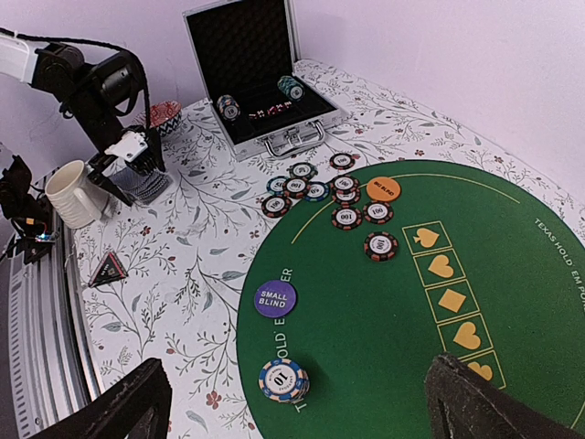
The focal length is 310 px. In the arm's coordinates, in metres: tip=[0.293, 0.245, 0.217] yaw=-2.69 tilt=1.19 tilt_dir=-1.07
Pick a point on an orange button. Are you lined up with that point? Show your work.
Orange button: pixel (382, 187)
Spot straight below the gripper: (324, 424)
Error right in the picture ≈ 0.102 m
Error up in the picture ≈ 0.295 m
Picture right, in the arm's axes = (cos(yaw), sin(yaw)) = (cos(-2.69), sin(-2.69)) = (-0.900, -0.436)
Picture up, in the arm's axes = (-sin(yaw), cos(yaw)) = (0.436, -0.900)
Move = error right × picture right + error up × picture up = 0.102 × (-0.900, -0.436) + 0.295 × (0.436, -0.900) = (0.037, -0.310) m
New position = tip + move = (0.293, 0.245) + (0.037, -0.310) = (0.330, -0.065) m
Length of the move = √(0.037² + (-0.310)²) = 0.312 m
Lined up (within 0.02 m)? 0.312 ≥ 0.02, so no
